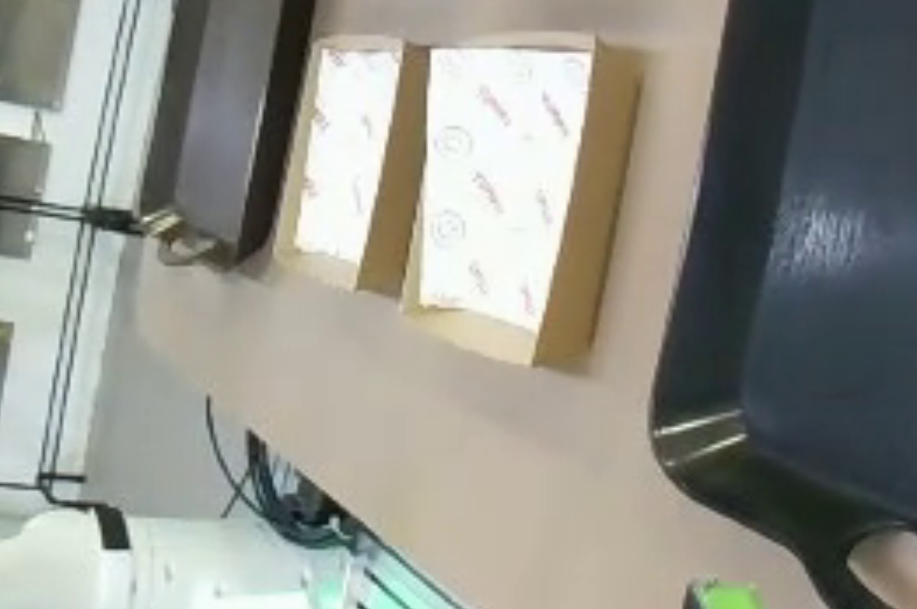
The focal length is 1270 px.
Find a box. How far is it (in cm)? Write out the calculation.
Position in the image: (568, 253)
Opposite edges: (494, 360), (540, 37)
Span in pixels = sqrt((540 - 494)^2 + (360 - 37)^2) = 326 px
Actual span: about 15.0 cm
Depth = focal length * actual span / span in pixels = 1270 * 15.0 / 326 = 58.4 cm
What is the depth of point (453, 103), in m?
0.630
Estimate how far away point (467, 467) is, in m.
0.621
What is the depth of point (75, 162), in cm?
419.9
